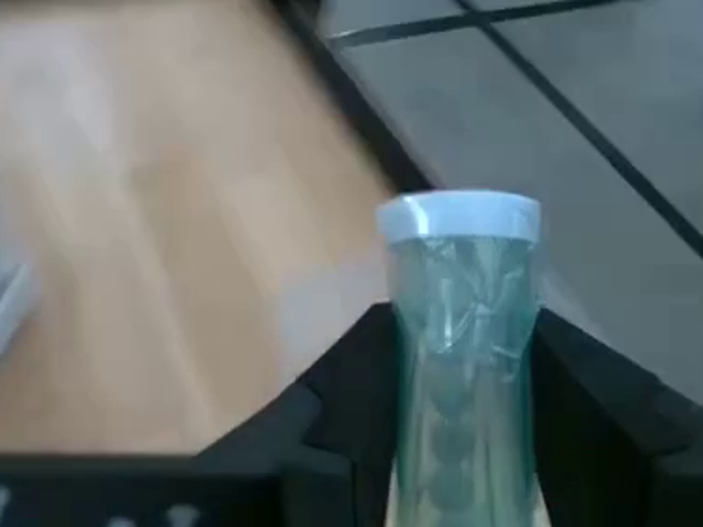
Please compute the straight-line distance between the green bottle at (457, 335) and the surface at (659, 98). Answer in meters. Return JSON.
=> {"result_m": 2.23}
Between the green bottle at (457, 335) and the surface at (629, 43), which is at greater depth? Return JSON.
=> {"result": "surface at (629, 43)"}
Which one's nearer, the surface at (672, 292) or the surface at (427, 367)? Return JSON.
=> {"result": "surface at (427, 367)"}
The surface at (659, 98) closer than the surface at (636, 335)? Return JSON.
=> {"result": false}
Say the depth of the surface at (116, 421). Answer in meters. Return JSON.
=> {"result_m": 0.27}
In three-dimensional space, how far apart are the surface at (636, 335) and the surface at (629, 43)? Answer in meters. Return JSON.
=> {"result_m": 1.32}
